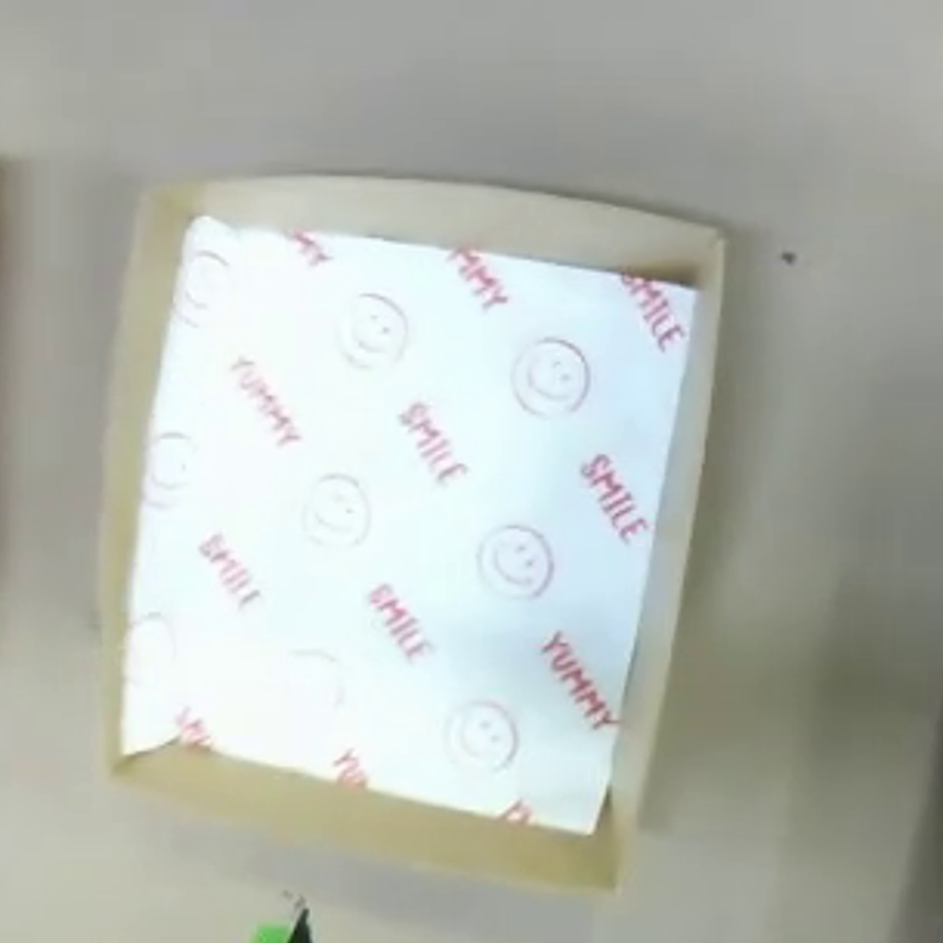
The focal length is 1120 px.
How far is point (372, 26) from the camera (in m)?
0.238
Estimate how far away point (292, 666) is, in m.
0.274
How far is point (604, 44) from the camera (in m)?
0.232
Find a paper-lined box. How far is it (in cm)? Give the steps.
Pixel: (406, 520)
Edge pixels: (347, 845), (441, 183)
Apparent span = sqrt((441 - 347)^2 + (845 - 183)^2) = 669 px
Actual span ≈ 15.7 cm
Depth = focal length * actual span / apparent span = 1120 * 15.7 / 669 = 26.3 cm
